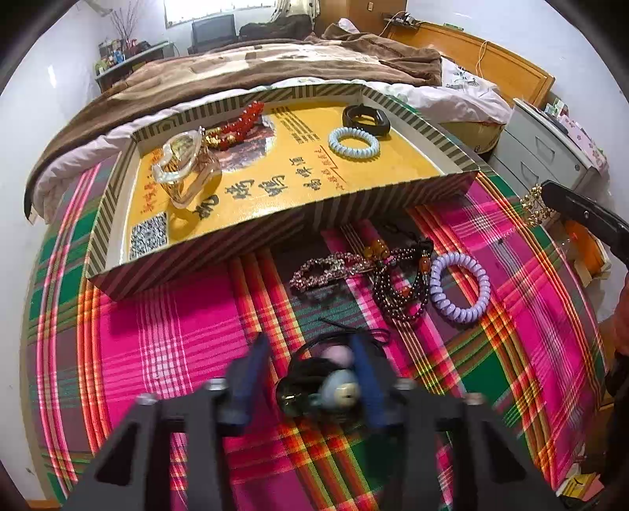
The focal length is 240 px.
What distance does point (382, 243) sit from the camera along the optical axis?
0.486ft

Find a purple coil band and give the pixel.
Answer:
[460, 289]

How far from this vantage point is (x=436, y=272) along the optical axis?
0.147 meters

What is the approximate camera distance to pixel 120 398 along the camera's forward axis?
0.101 metres

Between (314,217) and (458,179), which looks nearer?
(314,217)

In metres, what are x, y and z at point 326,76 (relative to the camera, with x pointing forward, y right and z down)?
(0.548, 0.043, -0.605)

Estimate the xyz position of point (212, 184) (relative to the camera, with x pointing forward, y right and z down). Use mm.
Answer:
(185, -86, -79)

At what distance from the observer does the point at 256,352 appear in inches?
3.93

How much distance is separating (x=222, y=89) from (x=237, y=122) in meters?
0.437

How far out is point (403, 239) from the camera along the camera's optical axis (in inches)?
6.59

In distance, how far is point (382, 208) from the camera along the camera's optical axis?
0.169m

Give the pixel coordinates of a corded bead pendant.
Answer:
[334,387]

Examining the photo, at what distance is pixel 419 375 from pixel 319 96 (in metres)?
0.347

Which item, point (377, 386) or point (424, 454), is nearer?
point (424, 454)

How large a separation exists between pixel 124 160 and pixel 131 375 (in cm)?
21.8

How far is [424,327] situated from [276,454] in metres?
0.112

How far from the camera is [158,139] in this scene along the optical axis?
0.228 metres

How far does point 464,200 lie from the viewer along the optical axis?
0.197 meters

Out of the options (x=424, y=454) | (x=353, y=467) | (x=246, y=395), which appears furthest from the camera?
(x=353, y=467)
